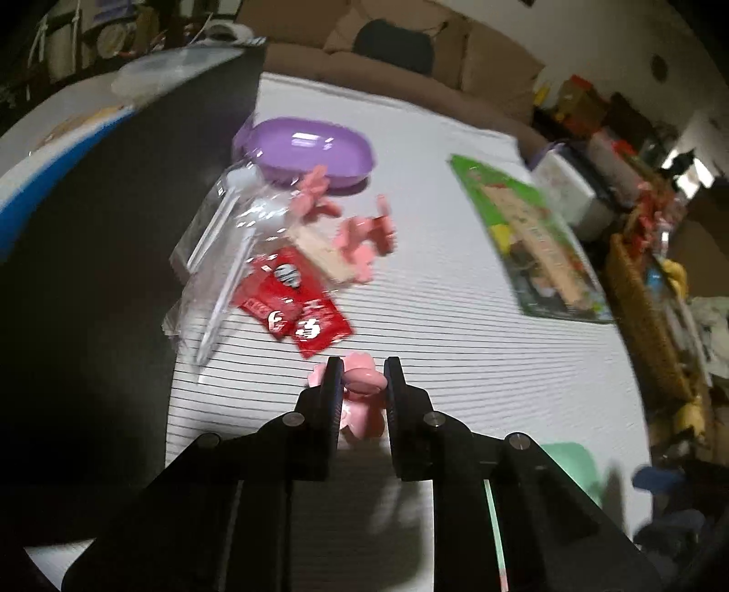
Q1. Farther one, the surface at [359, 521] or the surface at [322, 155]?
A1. The surface at [322, 155]

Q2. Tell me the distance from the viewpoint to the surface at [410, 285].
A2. Approximately 20.4 cm

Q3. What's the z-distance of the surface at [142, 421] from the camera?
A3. Approximately 7.8 cm

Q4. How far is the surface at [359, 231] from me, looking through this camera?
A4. Approximately 20.4 cm

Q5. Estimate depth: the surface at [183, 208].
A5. Approximately 11.2 cm

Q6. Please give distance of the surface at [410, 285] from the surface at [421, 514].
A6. Approximately 15.3 cm

